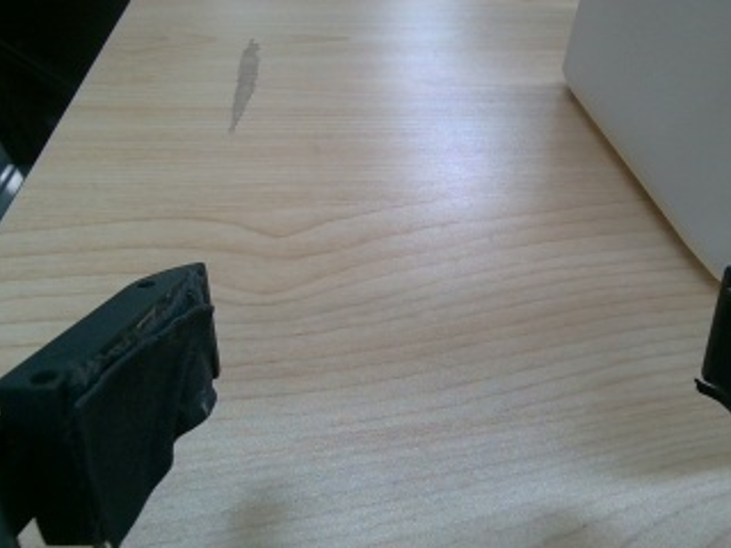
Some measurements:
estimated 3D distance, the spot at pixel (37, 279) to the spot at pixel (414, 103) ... 16.6 centimetres
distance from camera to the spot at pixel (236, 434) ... 12.5 centimetres
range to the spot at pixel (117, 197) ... 18.5 centimetres
